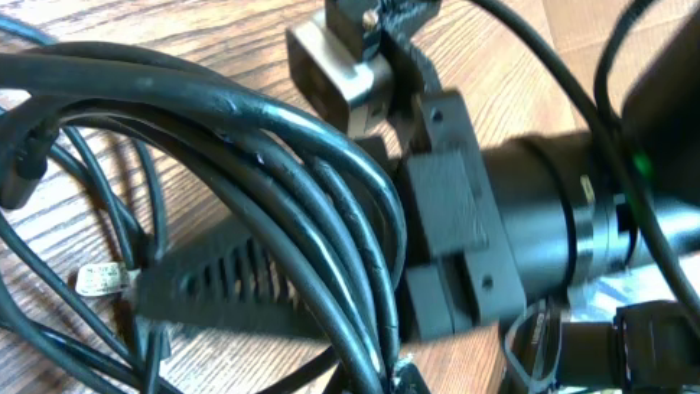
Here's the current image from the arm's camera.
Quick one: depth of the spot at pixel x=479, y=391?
~372 mm

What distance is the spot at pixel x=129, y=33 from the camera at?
~187 mm

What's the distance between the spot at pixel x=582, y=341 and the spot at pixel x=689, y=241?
~298 mm

